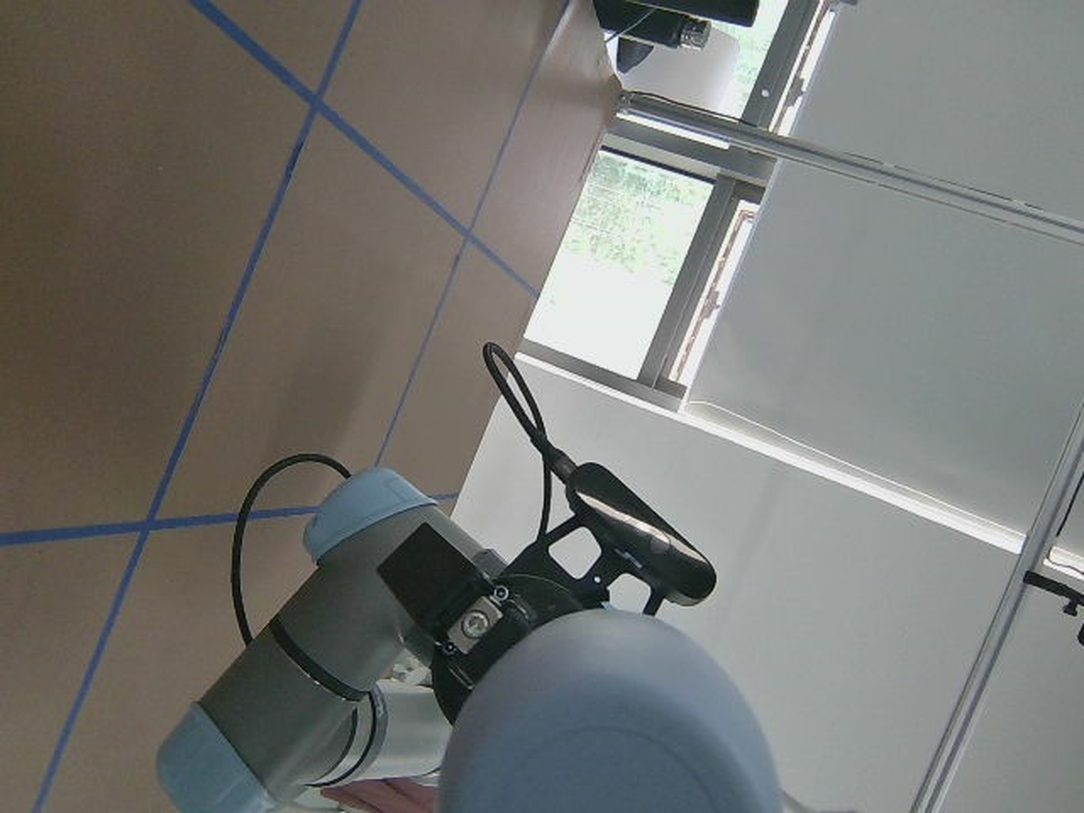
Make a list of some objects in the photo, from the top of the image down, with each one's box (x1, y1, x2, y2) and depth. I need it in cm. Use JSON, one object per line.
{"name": "metal pole", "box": [618, 91, 1084, 244], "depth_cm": 143.9}
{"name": "metal pole", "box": [911, 408, 1084, 813], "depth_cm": 121.4}

